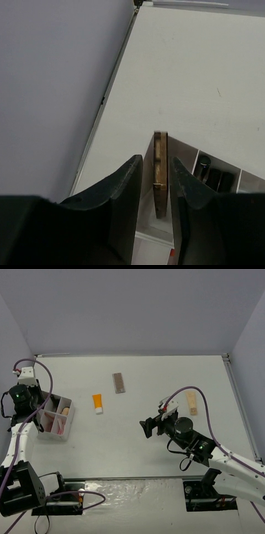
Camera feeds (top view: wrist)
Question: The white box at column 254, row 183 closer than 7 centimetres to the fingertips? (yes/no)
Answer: no

